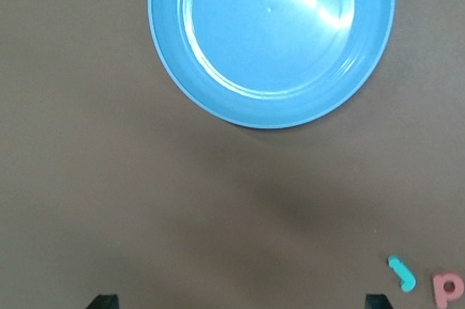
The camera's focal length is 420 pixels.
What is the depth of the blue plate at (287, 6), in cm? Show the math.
Physical size ≈ 19.8 cm
Endpoints: (149, 6), (393, 6)
Size in the image = 393 - 149 = 244 px
Depth = focal length * physical size / size in the image = 420 * 19.8 / 244 = 34.1 cm
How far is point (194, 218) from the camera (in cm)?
39.3
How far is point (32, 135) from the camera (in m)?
0.404
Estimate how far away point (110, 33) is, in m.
0.378
